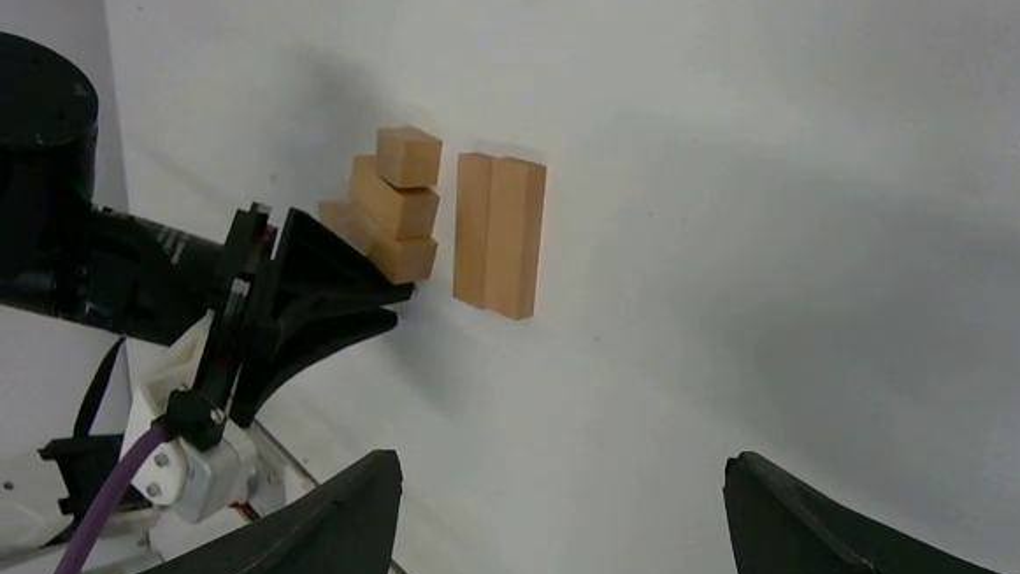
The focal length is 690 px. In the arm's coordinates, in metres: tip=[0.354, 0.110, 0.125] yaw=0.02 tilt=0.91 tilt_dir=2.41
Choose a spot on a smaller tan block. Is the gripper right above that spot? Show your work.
Smaller tan block: pixel (404, 213)
Going straight down, the gripper lands at: (831, 344)
Gap right in the picture ≈ -0.226 m
Gap up in the picture ≈ 0.038 m
Picture right, in the arm's axes = (cos(yaw), sin(yaw)) = (cos(0.02), sin(0.02)) = (1.000, 0.020)
Picture up, in the arm's axes = (-sin(yaw), cos(yaw)) = (-0.020, 1.000)
Move = gap right × picture right + gap up × picture up = -0.226 × (1.000, 0.020) + 0.038 × (-0.020, 1.000) = (-0.227, 0.033) m
Target = tip + move = (0.354, 0.110) + (-0.227, 0.033) = (0.127, 0.143) m
Distance to move = √((-0.227)² + 0.033²) = 0.229 m
Lined up (within 0.02 m)? 0.229 ≥ 0.02, so no
